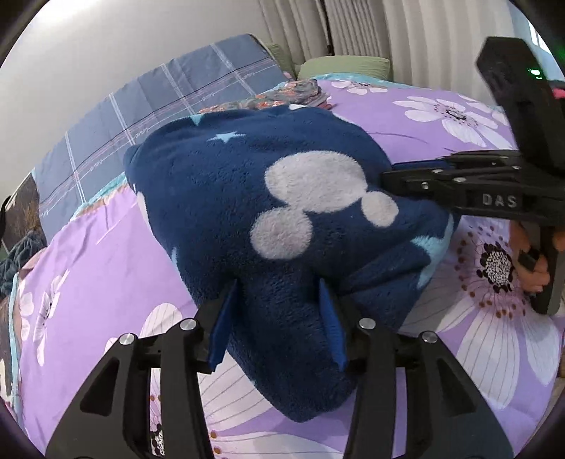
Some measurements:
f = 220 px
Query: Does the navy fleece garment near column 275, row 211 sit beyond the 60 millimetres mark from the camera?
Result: yes
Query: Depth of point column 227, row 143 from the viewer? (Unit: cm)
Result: That's 14.5 centimetres.
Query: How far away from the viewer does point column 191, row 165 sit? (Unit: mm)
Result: 135 millimetres.
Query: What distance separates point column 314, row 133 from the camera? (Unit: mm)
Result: 154 millimetres from the camera.
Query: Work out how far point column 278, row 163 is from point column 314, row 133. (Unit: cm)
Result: About 4.8 centimetres, straight-line.
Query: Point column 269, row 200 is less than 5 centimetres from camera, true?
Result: no
